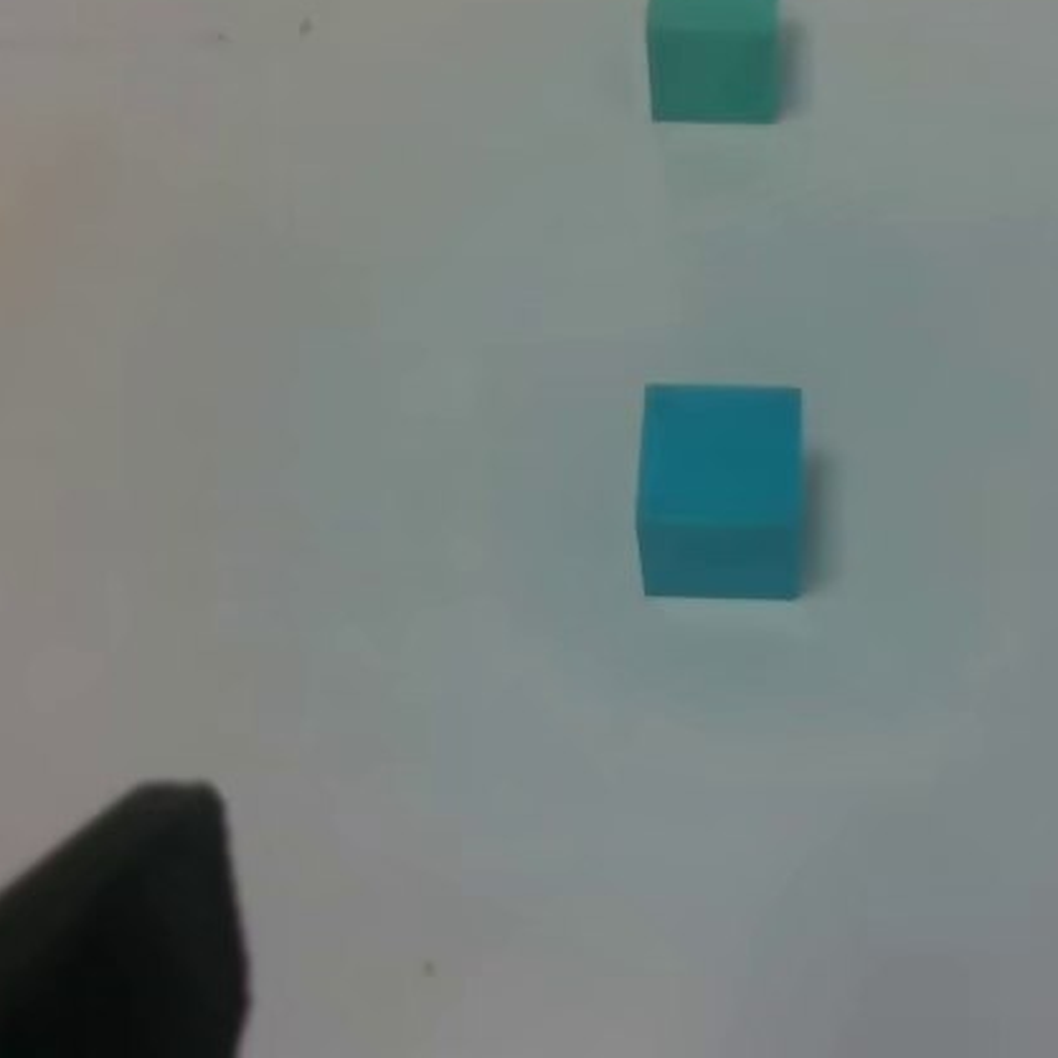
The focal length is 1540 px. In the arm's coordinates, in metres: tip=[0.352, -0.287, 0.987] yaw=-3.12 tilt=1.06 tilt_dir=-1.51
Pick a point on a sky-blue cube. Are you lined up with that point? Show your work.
Sky-blue cube: at (721, 488)
Going straight down, the gripper lands: below the image
Gap right in the image ≈ -0.003 m
Gap up in the image ≈ 0.174 m
Image right, in the arm's axes = (cos(yaw), sin(yaw)) = (cos(-3.12), sin(-3.12)) = (-1.000, -0.022)
Image up, in the arm's axes = (-sin(yaw), cos(yaw)) = (0.022, -1.000)
Move = gap right × image right + gap up × image up = -0.003 × (-1.000, -0.022) + 0.174 × (0.022, -1.000) = (0.007, -0.174) m
Target = tip + move = (0.352, -0.287) + (0.007, -0.174) = (0.359, -0.461) m
Length of the move = √(0.007² + (-0.174)²) = 0.174 m
Lined up (within 0.02 m)? 0.174 ≥ 0.02, so no
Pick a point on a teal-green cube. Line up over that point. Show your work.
Teal-green cube: at (716, 31)
Going straight down, the gripper lands: below the image
Gap right in the image ≈ -0.001 m
Gap up in the image ≈ 0.344 m
Image right, in the arm's axes = (cos(yaw), sin(yaw)) = (cos(-3.12), sin(-3.12)) = (-1.000, -0.022)
Image up, in the arm's axes = (-sin(yaw), cos(yaw)) = (0.022, -1.000)
Move = gap right × image right + gap up × image up = -0.001 × (-1.000, -0.022) + 0.344 × (0.022, -1.000) = (0.009, -0.344) m
Target = tip + move = (0.352, -0.287) + (0.009, -0.344) = (0.361, -0.631) m
Length of the move = √(0.009² + (-0.344)²) = 0.344 m
Lined up already (within 0.02 m)? 0.344 ≥ 0.02, so no
